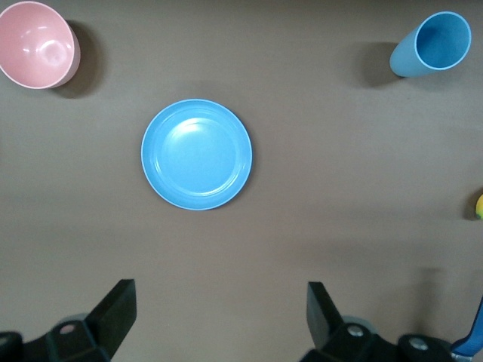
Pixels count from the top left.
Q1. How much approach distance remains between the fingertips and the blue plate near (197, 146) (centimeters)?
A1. It's 38.6 cm.

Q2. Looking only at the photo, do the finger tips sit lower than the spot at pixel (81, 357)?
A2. No.

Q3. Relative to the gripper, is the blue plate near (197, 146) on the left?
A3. yes

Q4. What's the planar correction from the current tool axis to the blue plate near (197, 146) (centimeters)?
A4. It's 7.0 cm left and 8.1 cm up in the gripper's frame.

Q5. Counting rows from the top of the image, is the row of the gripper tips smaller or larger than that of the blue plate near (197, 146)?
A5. The row number is larger for the gripper tips.

